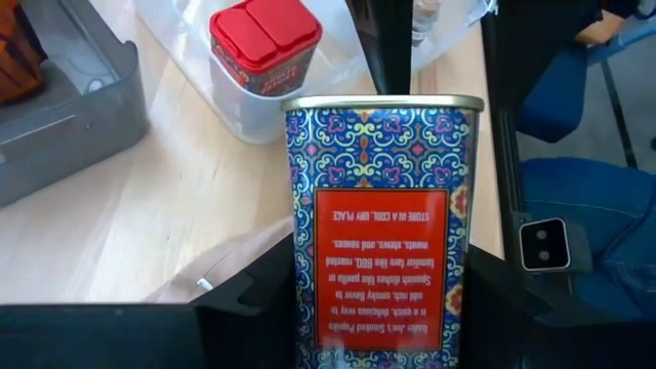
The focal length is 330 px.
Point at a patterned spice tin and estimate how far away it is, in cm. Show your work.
Location: (381, 149)
Edges: (294, 232), (467, 232)
Size in pixels = 467 - 294 = 173 px
True size: about 3.8 cm
Distance = focal length * true size / size in pixels = 330 * 3.8 / 173 = 7.2 cm
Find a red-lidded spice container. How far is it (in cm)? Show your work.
Location: (264, 31)
Edges: (212, 48), (315, 48)
Size in pixels = 315 - 212 = 103 px
True size: about 6.8 cm
Distance = focal length * true size / size in pixels = 330 * 6.8 / 103 = 21.8 cm
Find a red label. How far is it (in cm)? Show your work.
Location: (381, 226)
Edges: (380, 350), (381, 190)
Size in pixels = sqrt((381 - 380)^2 + (350 - 190)^2) = 160 px
True size: about 3.6 cm
Distance = focal length * true size / size in pixels = 330 * 3.6 / 160 = 7.4 cm
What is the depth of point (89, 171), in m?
0.234
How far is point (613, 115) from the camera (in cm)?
173.9
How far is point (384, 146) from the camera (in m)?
0.070
